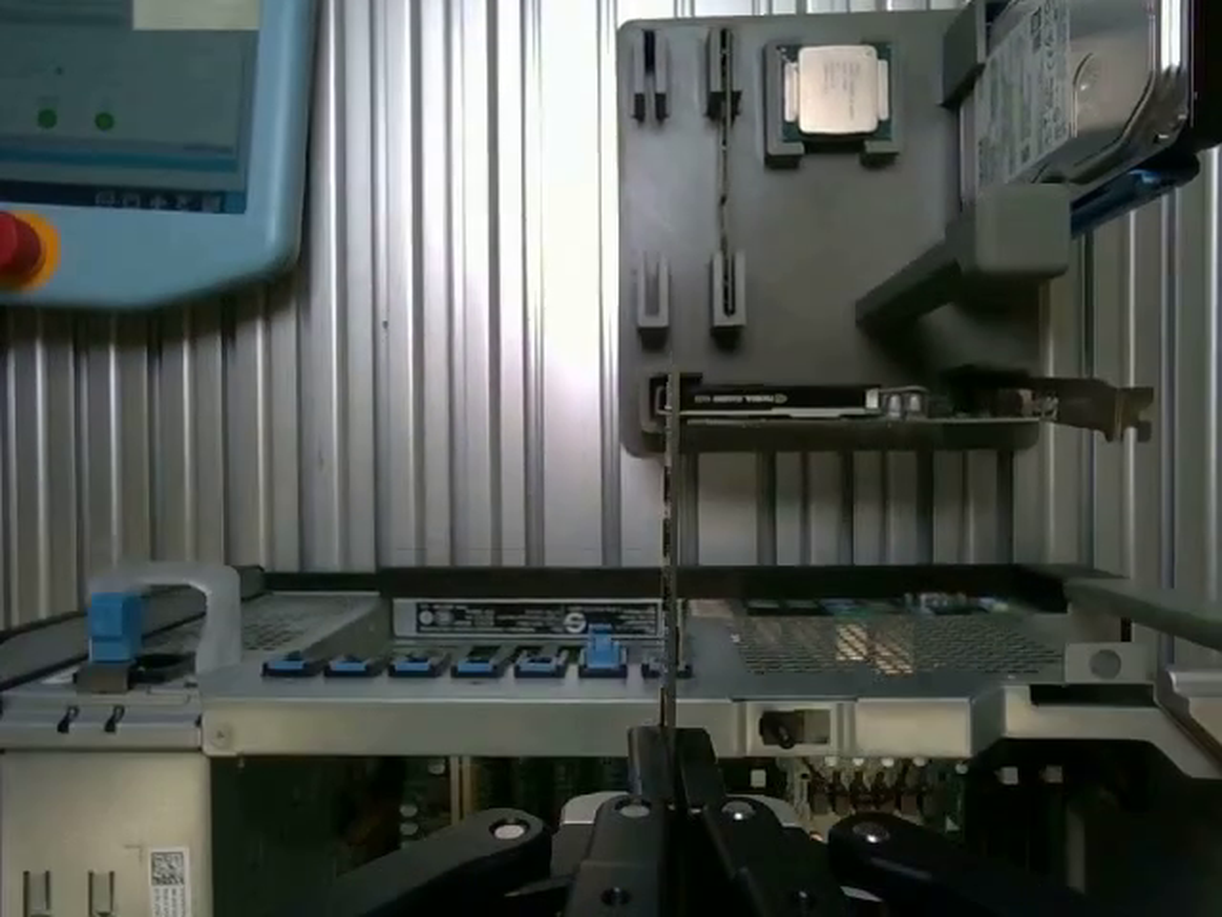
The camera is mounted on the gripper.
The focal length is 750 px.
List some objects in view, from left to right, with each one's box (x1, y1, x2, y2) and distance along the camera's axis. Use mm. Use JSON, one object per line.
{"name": "gray plastic tray", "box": [619, 11, 1039, 455], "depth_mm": 373}
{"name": "silver hard drive", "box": [960, 0, 1195, 203], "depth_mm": 263}

